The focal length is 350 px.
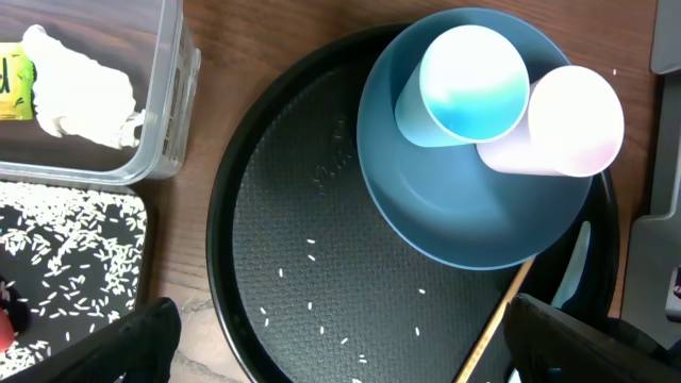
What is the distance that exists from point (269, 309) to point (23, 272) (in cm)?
17.7

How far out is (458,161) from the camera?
0.309 metres

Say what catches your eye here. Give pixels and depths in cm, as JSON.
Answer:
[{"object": "white tissue", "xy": [80, 89], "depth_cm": 23.4}]

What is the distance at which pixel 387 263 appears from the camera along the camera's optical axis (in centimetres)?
29.4

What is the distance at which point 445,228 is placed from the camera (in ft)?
0.986

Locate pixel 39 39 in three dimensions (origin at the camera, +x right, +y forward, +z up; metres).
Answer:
(-0.211, 0.238, 0.106)

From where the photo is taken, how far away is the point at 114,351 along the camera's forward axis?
0.225 ft

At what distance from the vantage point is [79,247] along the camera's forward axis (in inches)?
9.89

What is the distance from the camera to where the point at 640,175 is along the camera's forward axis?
1.142ft

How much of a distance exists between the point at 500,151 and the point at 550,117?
0.160 ft

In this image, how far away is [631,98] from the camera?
351mm

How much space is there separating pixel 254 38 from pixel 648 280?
41.7 centimetres

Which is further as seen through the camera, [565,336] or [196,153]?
[196,153]

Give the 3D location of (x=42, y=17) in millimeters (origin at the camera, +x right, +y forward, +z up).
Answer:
(-227, 258, 132)

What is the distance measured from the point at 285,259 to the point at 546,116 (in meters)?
0.216

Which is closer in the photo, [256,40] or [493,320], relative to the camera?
[256,40]

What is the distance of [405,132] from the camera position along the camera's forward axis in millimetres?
284

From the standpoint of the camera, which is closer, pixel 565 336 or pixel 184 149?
pixel 565 336
